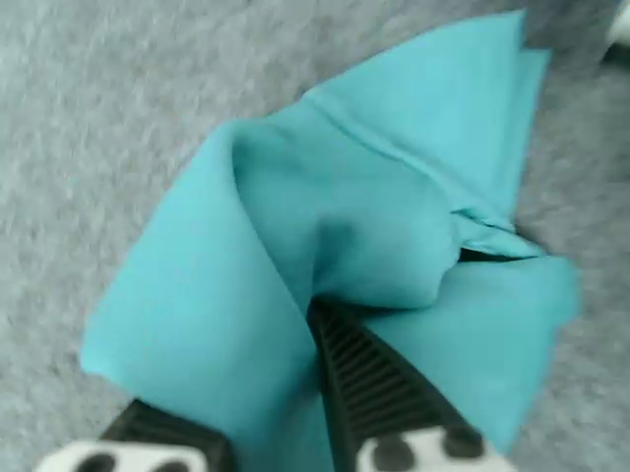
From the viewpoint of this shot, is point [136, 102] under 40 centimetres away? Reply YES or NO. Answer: YES.
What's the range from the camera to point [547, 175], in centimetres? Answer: 18.9 centimetres.
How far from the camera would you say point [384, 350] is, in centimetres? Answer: 10.5 centimetres.
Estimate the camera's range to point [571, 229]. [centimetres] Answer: 18.4 centimetres.
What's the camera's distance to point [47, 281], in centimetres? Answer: 24.6 centimetres.
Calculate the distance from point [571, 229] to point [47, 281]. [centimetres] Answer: 26.2 centimetres.
